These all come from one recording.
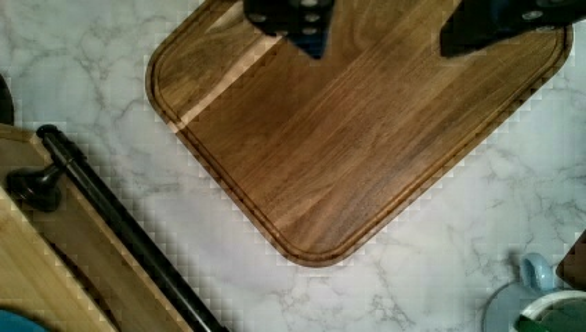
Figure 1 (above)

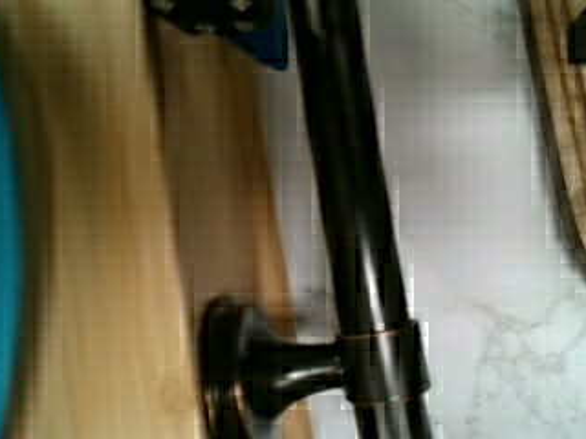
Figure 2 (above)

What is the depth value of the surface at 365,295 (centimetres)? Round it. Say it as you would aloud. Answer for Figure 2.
Sixteen centimetres
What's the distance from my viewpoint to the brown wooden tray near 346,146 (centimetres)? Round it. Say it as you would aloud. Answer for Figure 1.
Forty-five centimetres
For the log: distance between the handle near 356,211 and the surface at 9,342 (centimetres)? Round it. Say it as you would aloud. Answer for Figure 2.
Nine centimetres
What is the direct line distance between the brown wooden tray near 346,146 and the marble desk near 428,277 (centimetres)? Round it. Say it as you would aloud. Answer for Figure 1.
Sixteen centimetres
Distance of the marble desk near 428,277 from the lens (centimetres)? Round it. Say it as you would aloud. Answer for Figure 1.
Forty-five centimetres
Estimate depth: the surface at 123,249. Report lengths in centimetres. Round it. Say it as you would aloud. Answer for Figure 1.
Forty-six centimetres
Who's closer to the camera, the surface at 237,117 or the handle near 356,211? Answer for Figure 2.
The handle near 356,211
